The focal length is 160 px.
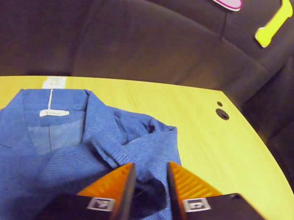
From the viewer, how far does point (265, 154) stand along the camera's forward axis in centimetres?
35.8

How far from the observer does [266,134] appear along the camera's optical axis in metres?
0.614

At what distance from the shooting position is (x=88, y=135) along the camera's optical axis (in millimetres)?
225

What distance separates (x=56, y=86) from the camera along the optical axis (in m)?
0.313

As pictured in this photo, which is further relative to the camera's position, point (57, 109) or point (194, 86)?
point (194, 86)

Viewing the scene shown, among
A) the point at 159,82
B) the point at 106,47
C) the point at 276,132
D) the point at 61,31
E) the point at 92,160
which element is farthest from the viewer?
the point at 276,132

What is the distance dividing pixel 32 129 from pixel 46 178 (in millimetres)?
104

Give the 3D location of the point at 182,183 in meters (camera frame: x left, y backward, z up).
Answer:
(-0.026, -0.100, -0.062)

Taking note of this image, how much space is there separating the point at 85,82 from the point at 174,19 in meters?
0.273

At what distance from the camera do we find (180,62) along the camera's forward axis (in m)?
0.408

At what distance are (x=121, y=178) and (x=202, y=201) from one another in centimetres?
6.6

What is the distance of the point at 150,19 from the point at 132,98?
8.42 inches

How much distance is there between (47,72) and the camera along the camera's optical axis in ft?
1.038

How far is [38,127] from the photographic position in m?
0.212

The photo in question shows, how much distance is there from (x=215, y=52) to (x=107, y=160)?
0.421 m

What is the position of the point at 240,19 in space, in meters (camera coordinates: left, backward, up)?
(-0.252, -0.291, 0.286)

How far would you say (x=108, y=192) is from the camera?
0.087 m

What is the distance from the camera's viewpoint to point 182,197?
8.0cm

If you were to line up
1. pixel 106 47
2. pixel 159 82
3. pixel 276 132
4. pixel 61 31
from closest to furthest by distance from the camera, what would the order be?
pixel 61 31
pixel 106 47
pixel 159 82
pixel 276 132

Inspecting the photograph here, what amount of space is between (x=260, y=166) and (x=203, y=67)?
1.235 ft

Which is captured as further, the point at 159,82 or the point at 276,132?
the point at 276,132

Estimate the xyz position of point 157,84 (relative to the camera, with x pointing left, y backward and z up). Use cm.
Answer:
(-3.1, -45.2, 8.6)
